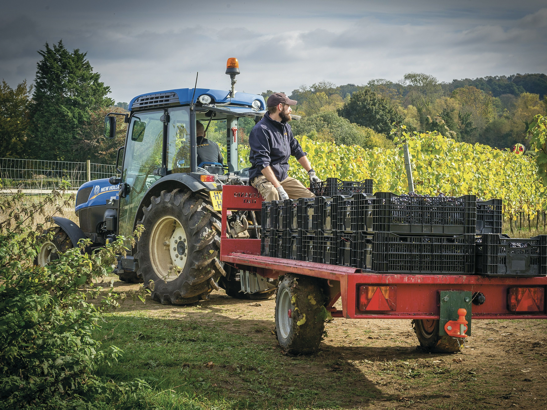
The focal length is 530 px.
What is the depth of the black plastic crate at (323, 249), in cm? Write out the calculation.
Edge pixels: (322, 231), (322, 263)
Actual span ≈ 26.1 cm
Span in the image = 263 - 231 = 32 px
Depth = focal length * actual span / span in the image = 530 * 26.1 / 32 = 432.3 cm
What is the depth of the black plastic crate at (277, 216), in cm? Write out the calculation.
Edge pixels: (278, 200), (277, 229)
Actual span ≈ 27.9 cm
Span in the image = sqrt((278 - 277)^2 + (229 - 200)^2) = 29 px
Depth = focal length * actual span / span in the image = 530 * 27.9 / 29 = 509.9 cm
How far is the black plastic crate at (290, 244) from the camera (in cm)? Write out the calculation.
Edge pixels: (289, 229), (289, 259)
Actual span ≈ 27.2 cm
Span in the image = 259 - 229 = 30 px
Depth = focal length * actual span / span in the image = 530 * 27.2 / 30 = 480.5 cm
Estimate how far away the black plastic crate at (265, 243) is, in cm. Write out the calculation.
Edge pixels: (265, 231), (265, 256)
Actual span ≈ 25.3 cm
Span in the image = 256 - 231 = 25 px
Depth = focal length * actual span / span in the image = 530 * 25.3 / 25 = 536.4 cm
